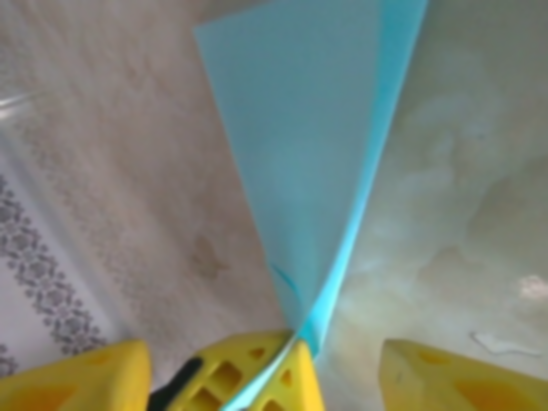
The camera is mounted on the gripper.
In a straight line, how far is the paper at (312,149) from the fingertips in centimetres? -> ~6.1 centimeters
